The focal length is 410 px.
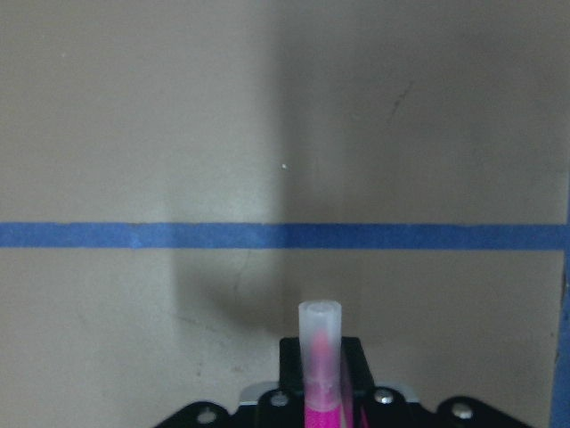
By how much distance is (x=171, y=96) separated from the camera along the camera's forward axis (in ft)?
0.505

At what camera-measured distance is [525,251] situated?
6.32 inches

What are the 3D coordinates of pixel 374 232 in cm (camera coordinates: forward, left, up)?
(16.0, -3.4, -0.6)

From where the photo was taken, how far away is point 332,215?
0.522 feet

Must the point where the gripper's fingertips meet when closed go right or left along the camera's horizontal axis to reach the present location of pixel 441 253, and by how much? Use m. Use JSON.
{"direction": "right", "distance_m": 0.047}

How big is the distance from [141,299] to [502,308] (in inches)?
5.65

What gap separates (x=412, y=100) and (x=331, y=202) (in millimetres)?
48

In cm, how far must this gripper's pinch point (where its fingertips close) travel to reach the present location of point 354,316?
2.3

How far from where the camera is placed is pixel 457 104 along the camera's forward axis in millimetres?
153

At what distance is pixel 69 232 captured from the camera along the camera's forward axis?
0.161 meters

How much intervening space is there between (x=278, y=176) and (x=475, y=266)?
0.277ft

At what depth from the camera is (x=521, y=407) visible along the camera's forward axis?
169 millimetres

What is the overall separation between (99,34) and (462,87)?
0.135 m

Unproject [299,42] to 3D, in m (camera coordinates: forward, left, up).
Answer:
(0.151, -0.004, 0.063)

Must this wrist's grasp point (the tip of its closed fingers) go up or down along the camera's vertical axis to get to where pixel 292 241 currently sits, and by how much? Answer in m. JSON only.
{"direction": "up", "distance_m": 0.048}

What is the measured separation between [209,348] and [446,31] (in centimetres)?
15.1

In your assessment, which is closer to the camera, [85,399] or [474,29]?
[474,29]

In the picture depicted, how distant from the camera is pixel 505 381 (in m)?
0.168

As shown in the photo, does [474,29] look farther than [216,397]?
No

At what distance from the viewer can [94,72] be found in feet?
0.501

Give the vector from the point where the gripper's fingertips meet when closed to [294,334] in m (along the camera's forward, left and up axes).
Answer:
(0.005, 0.010, 0.010)

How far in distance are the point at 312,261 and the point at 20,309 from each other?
0.119 m

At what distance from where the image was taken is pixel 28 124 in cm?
15.6

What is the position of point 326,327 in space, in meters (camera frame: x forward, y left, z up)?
(0.140, -0.013, -0.038)
